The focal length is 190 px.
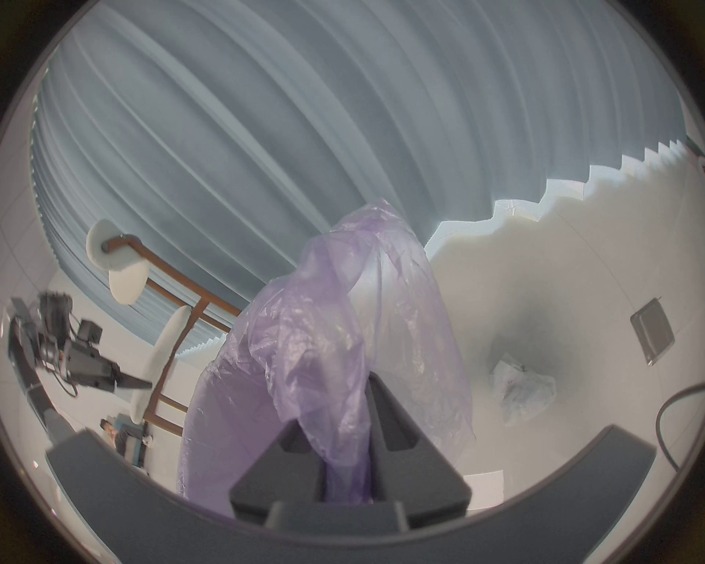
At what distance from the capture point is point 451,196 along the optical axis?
482 mm

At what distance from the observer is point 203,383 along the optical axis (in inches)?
5.82

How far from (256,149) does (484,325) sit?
661 millimetres

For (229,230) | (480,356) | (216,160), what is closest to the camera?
(480,356)

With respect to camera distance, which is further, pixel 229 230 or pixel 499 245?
pixel 229 230

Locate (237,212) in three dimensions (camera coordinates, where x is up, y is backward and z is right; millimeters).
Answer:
(212, -501, -345)

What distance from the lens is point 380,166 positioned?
15.89 inches

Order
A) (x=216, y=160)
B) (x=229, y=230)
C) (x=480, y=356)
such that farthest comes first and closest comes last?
(x=229, y=230) → (x=216, y=160) → (x=480, y=356)

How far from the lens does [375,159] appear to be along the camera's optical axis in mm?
391

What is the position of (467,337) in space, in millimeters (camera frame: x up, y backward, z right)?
(-120, -369, 254)

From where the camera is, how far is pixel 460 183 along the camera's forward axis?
1.410 feet

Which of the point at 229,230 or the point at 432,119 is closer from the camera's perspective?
the point at 432,119

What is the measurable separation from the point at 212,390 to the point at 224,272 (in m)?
0.74

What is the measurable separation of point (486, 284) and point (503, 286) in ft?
0.14

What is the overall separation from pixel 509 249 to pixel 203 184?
0.86 metres

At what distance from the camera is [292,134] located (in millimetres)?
390

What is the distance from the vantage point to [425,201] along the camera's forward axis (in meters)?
0.52

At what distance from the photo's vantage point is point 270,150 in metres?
0.38

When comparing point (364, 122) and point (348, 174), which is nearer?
point (364, 122)

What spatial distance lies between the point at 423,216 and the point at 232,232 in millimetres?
652

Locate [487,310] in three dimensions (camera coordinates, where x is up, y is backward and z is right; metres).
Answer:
(-0.061, -0.370, 0.307)

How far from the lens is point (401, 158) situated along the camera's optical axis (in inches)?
16.93

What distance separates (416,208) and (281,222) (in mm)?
416
